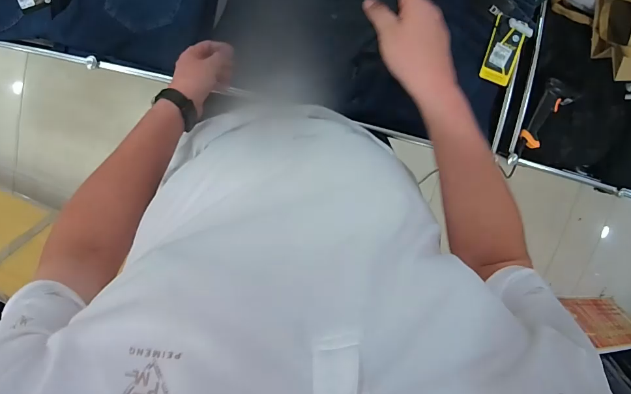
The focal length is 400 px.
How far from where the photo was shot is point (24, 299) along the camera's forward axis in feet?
0.80

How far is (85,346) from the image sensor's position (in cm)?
18.2

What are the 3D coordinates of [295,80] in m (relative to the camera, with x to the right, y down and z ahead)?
(-0.038, -0.230, 0.772)

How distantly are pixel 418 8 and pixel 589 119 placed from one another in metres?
0.60

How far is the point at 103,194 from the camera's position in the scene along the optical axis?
1.279 feet

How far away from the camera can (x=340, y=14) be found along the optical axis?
0.69m

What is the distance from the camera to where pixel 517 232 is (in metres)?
0.41

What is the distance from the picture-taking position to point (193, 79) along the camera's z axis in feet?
1.61

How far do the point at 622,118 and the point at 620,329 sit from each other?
128.2 cm

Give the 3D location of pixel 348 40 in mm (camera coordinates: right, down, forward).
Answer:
(66, -293, 720)

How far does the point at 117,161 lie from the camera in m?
0.41

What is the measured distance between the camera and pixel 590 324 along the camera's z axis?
1.44m

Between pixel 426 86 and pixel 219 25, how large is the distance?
1.605ft

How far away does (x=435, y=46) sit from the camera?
37.8 cm

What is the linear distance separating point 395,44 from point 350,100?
41.7 cm

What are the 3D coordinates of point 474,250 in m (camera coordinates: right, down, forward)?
(0.172, 0.063, 0.412)
